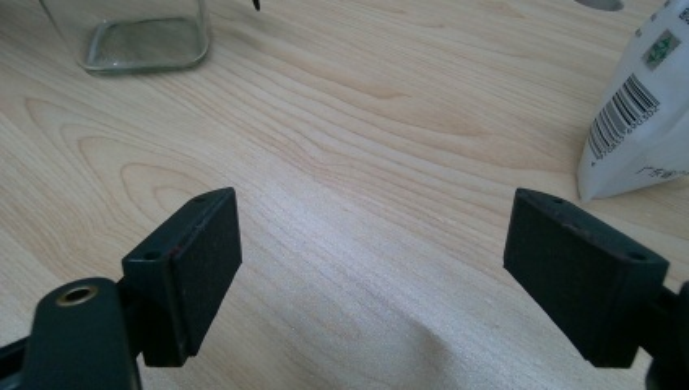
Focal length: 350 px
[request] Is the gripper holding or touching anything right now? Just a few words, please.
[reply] Nothing, its jaws are empty.
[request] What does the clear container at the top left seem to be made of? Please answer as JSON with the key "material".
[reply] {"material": "clear glass or plastic"}
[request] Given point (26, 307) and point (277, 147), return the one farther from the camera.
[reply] Point (277, 147)
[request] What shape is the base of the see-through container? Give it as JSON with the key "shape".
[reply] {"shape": "rectangular with rounded corners"}
